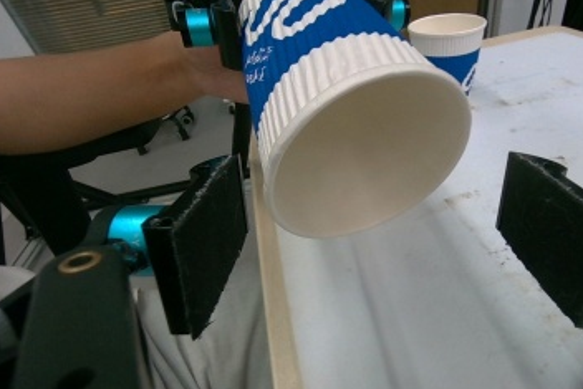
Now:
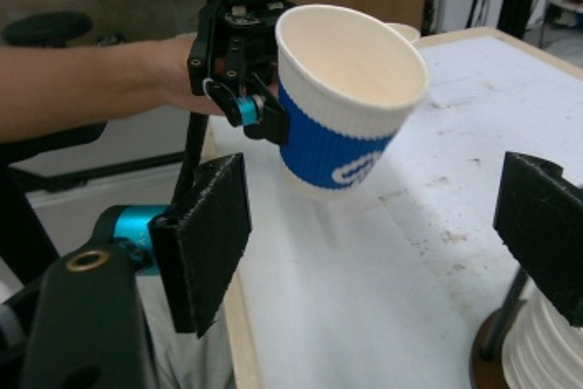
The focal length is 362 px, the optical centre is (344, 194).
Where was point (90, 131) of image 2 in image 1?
[140, 134]
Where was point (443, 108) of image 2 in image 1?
[513, 105]
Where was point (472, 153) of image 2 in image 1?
[555, 150]
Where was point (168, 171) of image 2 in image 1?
hidden
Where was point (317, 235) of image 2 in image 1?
[373, 241]
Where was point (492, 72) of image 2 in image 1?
[568, 66]
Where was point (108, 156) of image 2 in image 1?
[168, 175]
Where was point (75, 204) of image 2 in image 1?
hidden
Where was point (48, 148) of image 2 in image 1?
[103, 152]
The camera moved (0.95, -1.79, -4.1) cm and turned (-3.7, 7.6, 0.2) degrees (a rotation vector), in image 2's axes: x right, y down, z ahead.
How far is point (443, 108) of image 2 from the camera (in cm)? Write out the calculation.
In image 1: (513, 105)
Lens distortion: small
With the camera's turn undone = (513, 105) rotated by (3.7, -7.6, -0.2) degrees = (460, 84)
Disparity in y = 84 - 108 = -24 px
Pixels from centre = 84 - 194 = -110 px
Depth = (focal length · move down - pixels from centre · move ahead) / disparity = (362 · (-1.79) - (-110) · (-4.1)) / (-24) = (-647.98 - 451) / (-24) = -1098.98 / (-24) = 45.8 cm
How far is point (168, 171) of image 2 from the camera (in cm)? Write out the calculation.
In image 1: hidden, so can't triangulate
Depth by eye ≈ 149.3 cm
